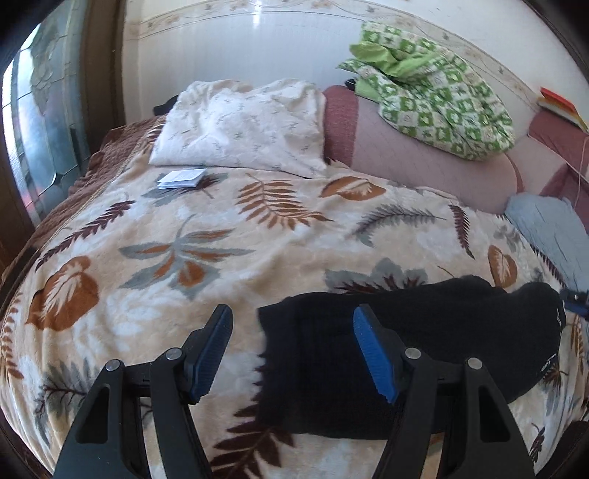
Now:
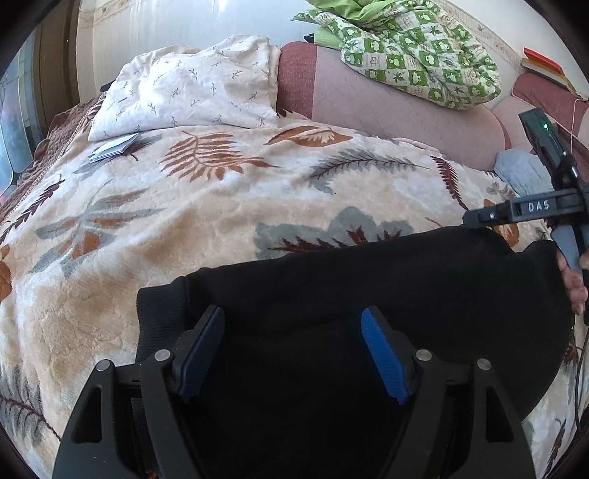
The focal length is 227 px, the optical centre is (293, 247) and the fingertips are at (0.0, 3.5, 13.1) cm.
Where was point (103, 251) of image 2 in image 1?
[219, 282]
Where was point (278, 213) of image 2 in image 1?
[338, 262]
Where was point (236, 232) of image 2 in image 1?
[312, 275]
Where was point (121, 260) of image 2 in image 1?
[236, 290]
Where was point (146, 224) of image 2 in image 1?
[244, 262]
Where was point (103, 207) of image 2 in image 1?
[195, 241]
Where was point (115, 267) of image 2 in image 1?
[232, 294]
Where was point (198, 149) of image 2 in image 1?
[266, 196]
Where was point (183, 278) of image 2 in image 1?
[291, 299]
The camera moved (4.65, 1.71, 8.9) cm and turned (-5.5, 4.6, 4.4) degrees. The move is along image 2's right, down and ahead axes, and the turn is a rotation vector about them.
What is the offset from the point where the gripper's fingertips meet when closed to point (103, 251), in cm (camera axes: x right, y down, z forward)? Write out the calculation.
Same point in image 1: (219, 282)
Lens distortion: too large to triangulate
Estimated depth ≈ 11.6 cm
Right of the camera ≈ -13.2 cm
Down from the camera ≈ 0.2 cm
Offset = (right, down, depth) - fingertips = (-13.2, 0.2, 11.6) - (0.0, 3.5, 13.1) = (-13.2, -3.3, -1.5) cm
Between the fingers? no
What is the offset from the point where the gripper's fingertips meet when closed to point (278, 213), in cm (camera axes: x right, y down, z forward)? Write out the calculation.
Same point in image 1: (338, 262)
Lens distortion: small
Corrected for the turn = (338, 262) rotated by (5.5, -4.6, -4.4) degrees = (319, 237)
Disparity in x = 319 - 278 = 41 px
Pixels from centre = 319 - 293 = 26 px
Depth = (focal length · move right - pixels from centre · move ahead) / disparity = (227 · 4.65 - 26 · 8.9) / 41 = (1055.55 - 231.4) / 41 = 824.15 / 41 = 20.1 cm
Right of the camera = (x - centre x) · depth / focal length = (278 - 293) · 20.1 / 227 = -1.3 cm
Down from the camera = (y - centre y) · depth / focal length = (213 - 247) · 20.1 / 227 = -3.0 cm
Offset = (right, down, depth) - fingertips = (-1.3, -3.0, 20.1) - (0.0, 3.5, 13.1) = (-1.3, -6.5, 7.0) cm
Between the fingers? no
